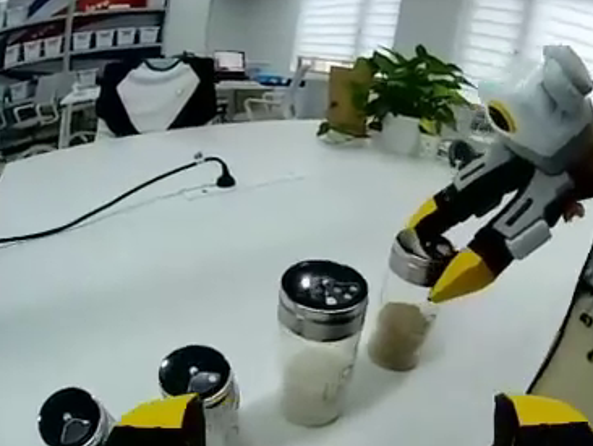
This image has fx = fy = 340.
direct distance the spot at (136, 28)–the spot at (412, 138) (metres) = 4.53
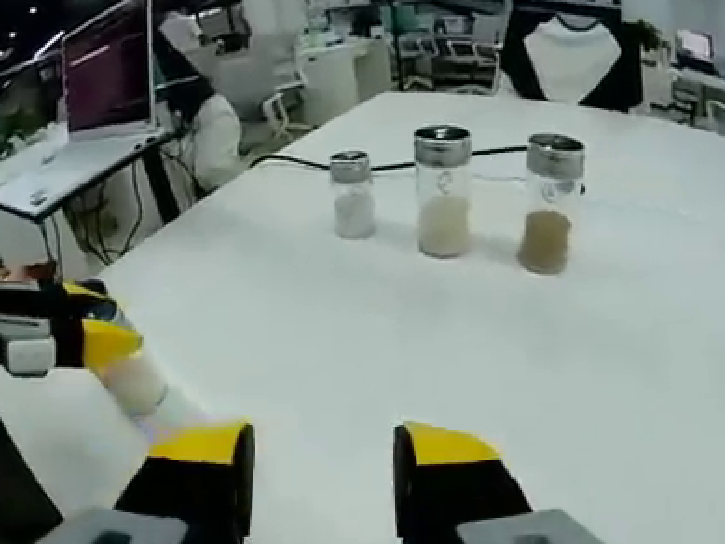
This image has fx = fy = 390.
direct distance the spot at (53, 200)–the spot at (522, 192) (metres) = 0.62
